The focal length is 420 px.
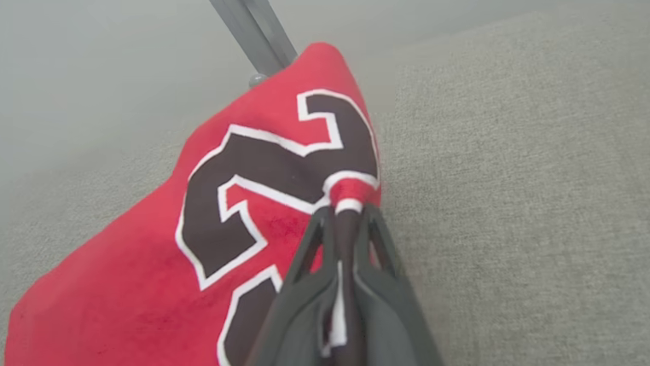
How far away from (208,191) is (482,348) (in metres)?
0.101

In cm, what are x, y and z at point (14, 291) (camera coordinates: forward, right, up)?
(28.6, -20.9, -7.3)

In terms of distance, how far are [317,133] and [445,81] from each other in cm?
17.3

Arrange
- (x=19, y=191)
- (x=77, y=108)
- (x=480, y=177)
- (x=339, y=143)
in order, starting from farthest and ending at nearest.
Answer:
(x=77, y=108), (x=19, y=191), (x=480, y=177), (x=339, y=143)

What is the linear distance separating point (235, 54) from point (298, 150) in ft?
1.853

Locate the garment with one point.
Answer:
(135, 316)

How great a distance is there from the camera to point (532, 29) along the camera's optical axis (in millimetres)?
256

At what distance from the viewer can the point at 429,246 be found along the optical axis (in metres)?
0.172

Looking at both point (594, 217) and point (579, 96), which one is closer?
point (594, 217)

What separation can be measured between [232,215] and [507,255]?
0.103m

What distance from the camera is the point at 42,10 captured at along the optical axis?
24.24 inches

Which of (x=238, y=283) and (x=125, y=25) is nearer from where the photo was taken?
(x=238, y=283)

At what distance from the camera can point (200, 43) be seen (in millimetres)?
622

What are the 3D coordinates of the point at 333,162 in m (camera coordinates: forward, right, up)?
(0.100, 0.002, 0.005)

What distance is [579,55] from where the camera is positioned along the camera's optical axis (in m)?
0.219

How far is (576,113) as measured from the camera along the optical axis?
190 millimetres

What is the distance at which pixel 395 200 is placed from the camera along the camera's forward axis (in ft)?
0.648

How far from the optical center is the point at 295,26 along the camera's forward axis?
0.589m
